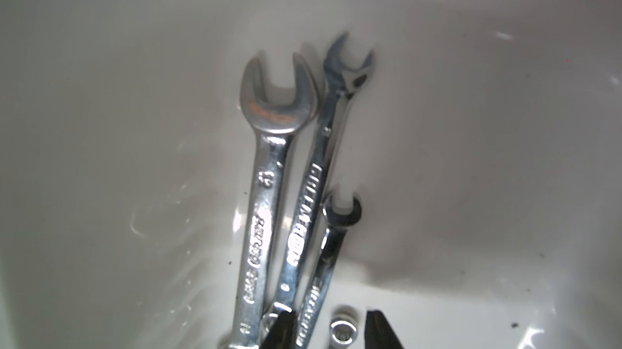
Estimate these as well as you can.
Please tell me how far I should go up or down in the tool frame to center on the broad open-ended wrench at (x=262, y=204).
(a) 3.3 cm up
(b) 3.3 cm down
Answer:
(a)
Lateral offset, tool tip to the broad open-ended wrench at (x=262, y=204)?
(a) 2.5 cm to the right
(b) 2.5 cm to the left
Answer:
(b)
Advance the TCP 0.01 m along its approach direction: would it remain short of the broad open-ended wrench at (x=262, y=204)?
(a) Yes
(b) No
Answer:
(a)
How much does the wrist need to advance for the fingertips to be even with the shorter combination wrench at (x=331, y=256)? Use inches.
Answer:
0.8 in
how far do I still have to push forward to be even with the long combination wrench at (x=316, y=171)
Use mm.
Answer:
24 mm
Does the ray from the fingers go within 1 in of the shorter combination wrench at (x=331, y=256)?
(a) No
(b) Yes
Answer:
(b)
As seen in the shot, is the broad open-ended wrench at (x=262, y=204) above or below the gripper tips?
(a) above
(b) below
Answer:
(a)
